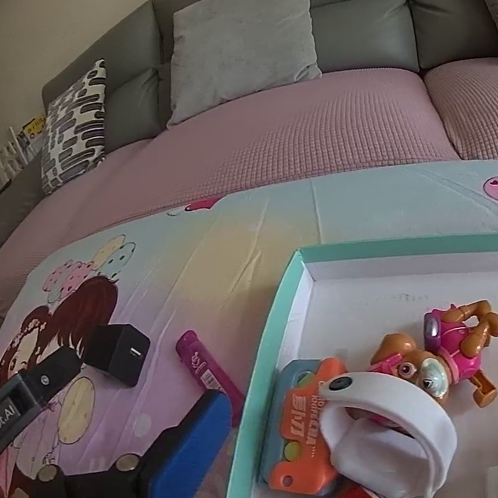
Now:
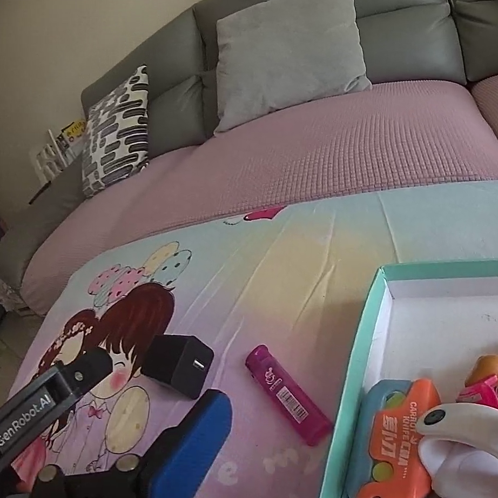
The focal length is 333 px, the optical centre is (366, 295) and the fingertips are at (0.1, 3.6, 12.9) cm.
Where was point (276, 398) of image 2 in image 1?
[200, 381]
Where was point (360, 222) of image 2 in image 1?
[290, 208]
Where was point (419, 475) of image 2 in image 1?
[326, 454]
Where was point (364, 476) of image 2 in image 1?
[276, 456]
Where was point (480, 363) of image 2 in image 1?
[385, 342]
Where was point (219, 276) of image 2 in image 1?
[158, 266]
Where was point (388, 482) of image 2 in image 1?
[297, 461]
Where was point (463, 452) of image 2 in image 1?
[364, 431]
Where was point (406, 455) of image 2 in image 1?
[315, 434]
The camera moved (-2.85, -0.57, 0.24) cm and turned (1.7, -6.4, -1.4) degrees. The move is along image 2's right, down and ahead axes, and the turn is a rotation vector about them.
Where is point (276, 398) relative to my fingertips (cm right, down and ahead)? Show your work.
Match in image 1: (200, 381)
Lens distortion: too large to triangulate
Depth by eye ≈ 19.2 cm
Right of the camera ≈ -5.5 cm
Down from the camera ≈ 6.3 cm
From the fingertips = (right, down, depth) - fingertips = (-5.5, 6.3, 19.2) - (0.1, 3.6, 12.9) = (-5.6, 2.7, 6.3) cm
Between the fingers? no
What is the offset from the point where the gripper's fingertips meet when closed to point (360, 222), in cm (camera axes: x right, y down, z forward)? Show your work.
Match in image 1: (290, 208)
Lens distortion: too large to triangulate
Depth by eye ≈ 29.7 cm
Right of the camera = (x - centre x) * depth / focal length = (360 - 366) * 29.7 / 333 = -0.5 cm
Down from the camera = (y - centre y) * depth / focal length = (222 - 295) * 29.7 / 333 = -6.5 cm
From the fingertips = (right, down, depth) - fingertips = (-0.5, -6.5, 29.7) - (0.1, 3.6, 12.9) = (-0.6, -10.1, 16.8) cm
Between the fingers? no
